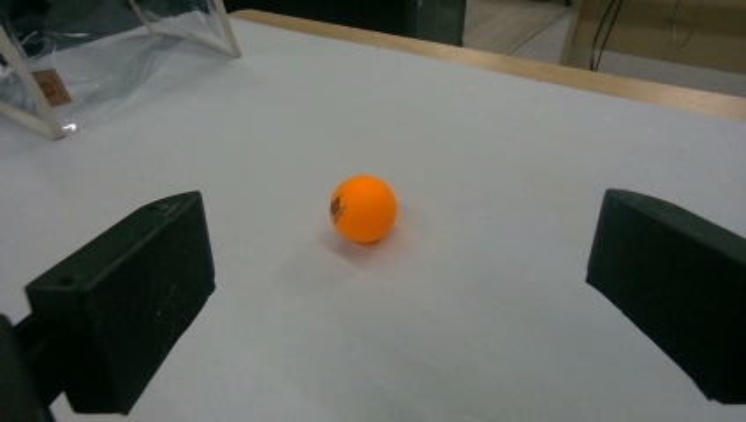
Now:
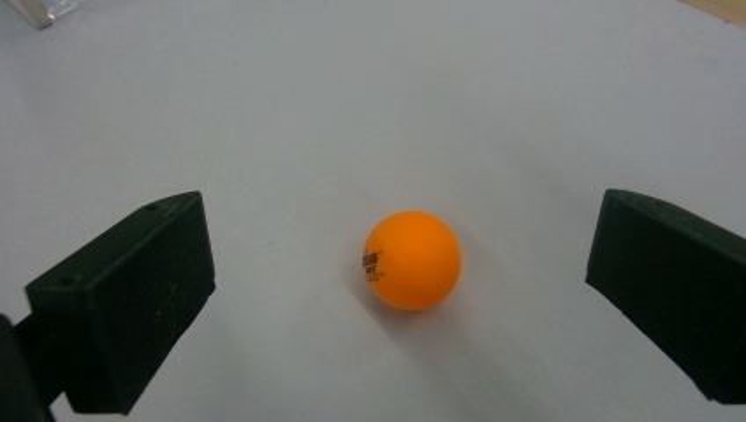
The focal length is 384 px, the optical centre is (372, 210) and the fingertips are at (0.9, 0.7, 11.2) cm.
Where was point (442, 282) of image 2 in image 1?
[384, 213]
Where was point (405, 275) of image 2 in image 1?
[359, 205]
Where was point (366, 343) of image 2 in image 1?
[338, 275]
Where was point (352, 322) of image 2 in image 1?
[327, 265]
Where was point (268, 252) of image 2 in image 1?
[258, 237]
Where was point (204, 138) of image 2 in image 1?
[198, 181]
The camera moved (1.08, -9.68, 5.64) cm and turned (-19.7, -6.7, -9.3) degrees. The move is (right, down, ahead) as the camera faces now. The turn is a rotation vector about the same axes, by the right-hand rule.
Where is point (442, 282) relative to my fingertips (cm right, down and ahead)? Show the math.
Same point in image 1: (384, 213)
Lens distortion: small
Without the rotation = (384, 213) rotated by (19.7, 6.7, 9.3) degrees = (442, 82)
Disparity in y = 82 − 282 = -200 px
Pixels from centre = 82 − 210 = -128 px
Depth = (focal length × move down − pixels from centre × move ahead) ÷ disparity = (384 × (-9.68) − (-128) × 5.64) ÷ (-200) = (-3717.12 − (-721.92)) ÷ (-200) = -2995.2 ÷ (-200) = 15.0 cm
Right of the camera = (x − centre x) × depth ÷ focal length = (442 − 372) × 15.0 ÷ 384 = 2.7 cm
Down from the camera = (y − centre y) × depth ÷ focal length = (282 − 210) × 15.0 ÷ 384 = 2.8 cm
From the fingertips = (right, down, depth) − fingertips = (2.7, 2.8, 15.0) − (0.9, 0.7, 11.2) = (1.8, 2.1, 3.8) cm
Between the fingers? no
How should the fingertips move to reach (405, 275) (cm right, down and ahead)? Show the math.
Same point in image 1: (359, 205)
Lens distortion: small
Without the rotation = (359, 205) rotated by (19.7, 6.7, 9.3) degrees = (417, 69)
Disparity in y = 69 − 275 = -206 px
Pixels from centre = 69 − 210 = -141 px
Depth = (focal length × move down − pixels from centre × move ahead) ÷ disparity = (384 × (-9.68) − (-141) × 5.64) ÷ (-206) = (-3717.12 − (-795.24)) ÷ (-206) = -2921.88 ÷ (-206) = 14.2 cm
Right of the camera = (x − centre x) × depth ÷ focal length = (405 − 372) × 14.2 ÷ 384 = 1.2 cm
Down from the camera = (y − centre y) × depth ÷ focal length = (275 − 210) × 14.2 ÷ 384 = 2.4 cm
From the fingertips = (right, down, depth) − fingertips = (1.2, 2.4, 14.2) − (0.9, 0.7, 11.2) = (0.3, 1.7, 3.0) cm
Between the fingers? no
